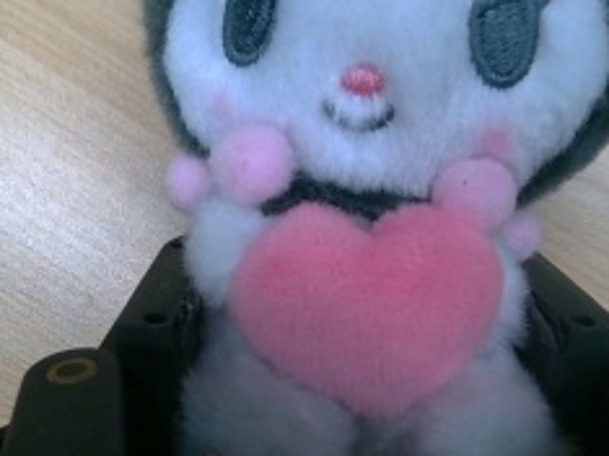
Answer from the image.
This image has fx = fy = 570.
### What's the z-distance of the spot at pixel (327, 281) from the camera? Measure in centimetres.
Around 6.0 centimetres.

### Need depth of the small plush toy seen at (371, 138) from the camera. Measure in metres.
Around 0.063 metres.

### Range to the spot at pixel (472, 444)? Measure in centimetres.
Around 6.0 centimetres.

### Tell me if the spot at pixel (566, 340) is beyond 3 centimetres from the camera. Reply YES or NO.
YES.

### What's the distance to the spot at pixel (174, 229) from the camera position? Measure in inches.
Around 4.8 inches.

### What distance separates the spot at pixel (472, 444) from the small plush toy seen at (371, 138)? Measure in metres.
Around 0.035 metres.

